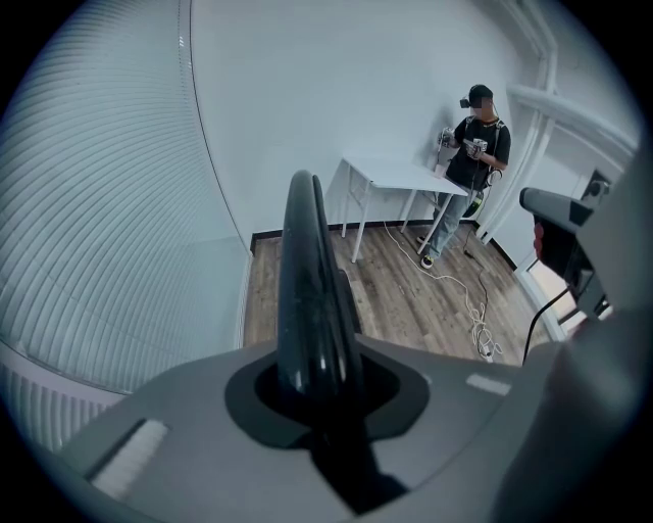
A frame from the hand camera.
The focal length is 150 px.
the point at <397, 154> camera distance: 39.9 inches
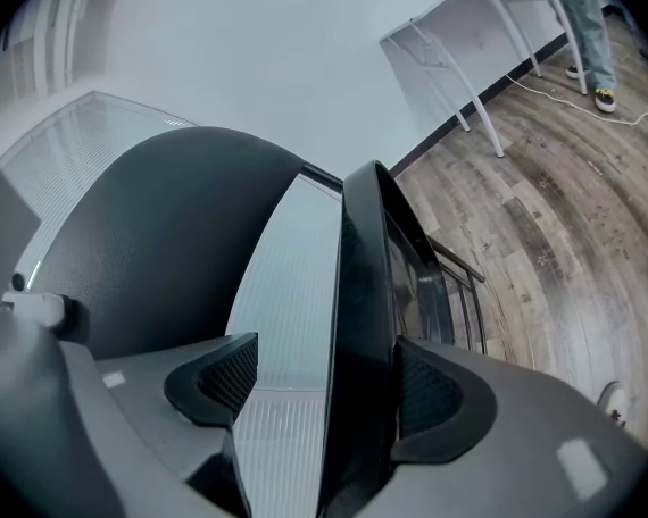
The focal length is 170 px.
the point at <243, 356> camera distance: 3.1 inches
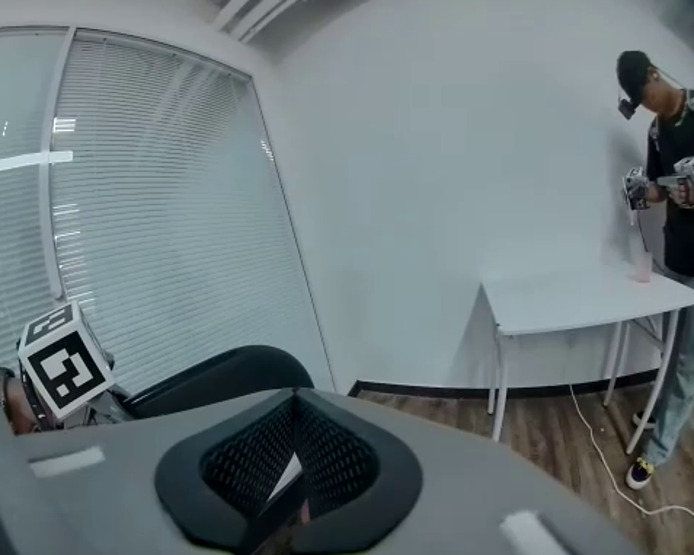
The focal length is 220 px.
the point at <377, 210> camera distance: 46.0 inches
